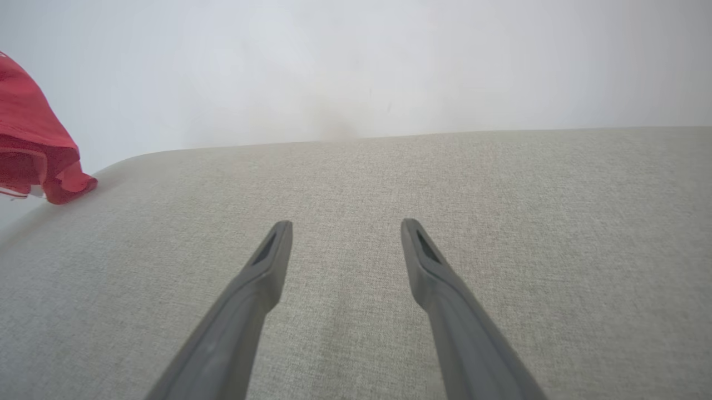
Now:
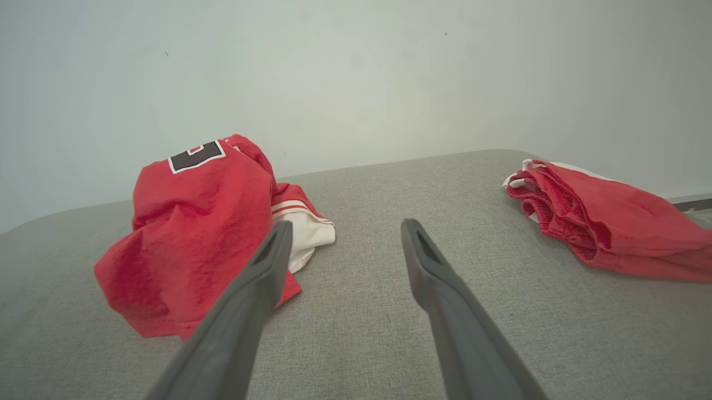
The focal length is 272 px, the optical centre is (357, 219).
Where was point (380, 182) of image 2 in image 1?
[564, 160]
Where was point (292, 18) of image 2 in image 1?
out of view
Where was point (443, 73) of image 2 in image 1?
out of view
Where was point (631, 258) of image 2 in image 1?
out of view
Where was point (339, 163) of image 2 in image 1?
[463, 121]
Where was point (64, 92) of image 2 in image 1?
[160, 19]
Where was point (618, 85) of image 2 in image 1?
out of view
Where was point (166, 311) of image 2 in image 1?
hidden
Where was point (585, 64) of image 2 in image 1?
out of view
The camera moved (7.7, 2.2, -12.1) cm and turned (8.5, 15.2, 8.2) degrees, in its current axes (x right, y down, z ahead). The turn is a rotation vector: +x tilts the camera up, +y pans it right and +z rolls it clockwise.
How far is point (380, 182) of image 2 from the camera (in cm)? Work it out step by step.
Match in image 1: (564, 160)
Lens distortion: small
Without the rotation = (564, 160) rotated by (-8.5, -15.2, -8.2) degrees = (458, 187)
Parallax in x = 458 − 380 = 78 px
Pixels from centre = 458 − 357 = 101 px
Depth = (focal length × move right − pixels from centre × move ahead) / parallax = (272 × 7.7 − 101 × (-12.1)) / 78 = (2094.4 − (-1222.1)) / 78 = 3316.5 / 78 = 42.5 cm
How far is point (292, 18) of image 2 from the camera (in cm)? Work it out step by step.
Match in image 1: out of view, so can't triangulate
Depth ≈ 52.6 cm
